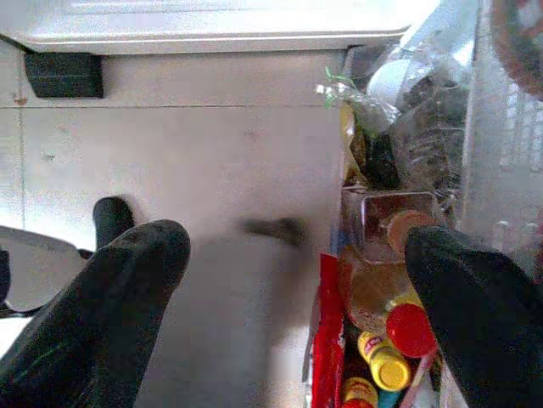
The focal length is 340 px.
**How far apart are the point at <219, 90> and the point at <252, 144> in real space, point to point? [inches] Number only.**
4.7

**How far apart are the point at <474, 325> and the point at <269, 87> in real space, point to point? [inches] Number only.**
24.2

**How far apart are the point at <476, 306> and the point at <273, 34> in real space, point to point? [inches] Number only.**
24.1

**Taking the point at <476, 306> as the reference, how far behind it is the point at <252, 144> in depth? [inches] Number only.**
22.5

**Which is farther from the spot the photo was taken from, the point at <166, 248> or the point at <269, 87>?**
point at <269, 87>

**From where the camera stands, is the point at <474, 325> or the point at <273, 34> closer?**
point at <474, 325>

